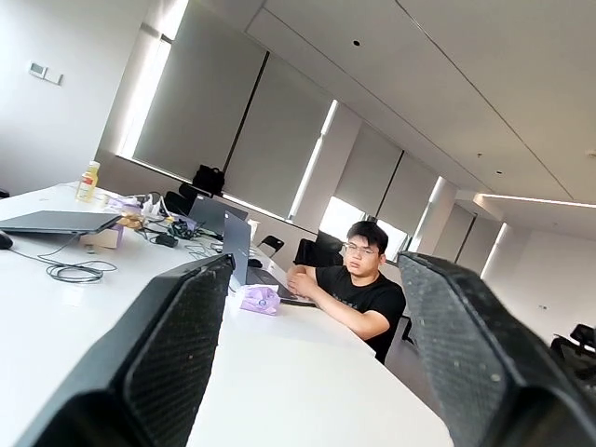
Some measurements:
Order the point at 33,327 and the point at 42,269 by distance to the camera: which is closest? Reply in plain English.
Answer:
In the comparison between the point at 33,327 and the point at 42,269, the closer to the camera is the point at 33,327.
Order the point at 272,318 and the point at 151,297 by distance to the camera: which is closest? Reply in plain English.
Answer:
In the comparison between the point at 272,318 and the point at 151,297, the closer to the camera is the point at 151,297.
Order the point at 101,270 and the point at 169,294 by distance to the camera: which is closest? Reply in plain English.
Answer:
In the comparison between the point at 101,270 and the point at 169,294, the closer to the camera is the point at 169,294.
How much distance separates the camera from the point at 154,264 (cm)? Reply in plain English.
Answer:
Relative to the camera, the point at 154,264 sits at a depth of 70.9 centimetres.
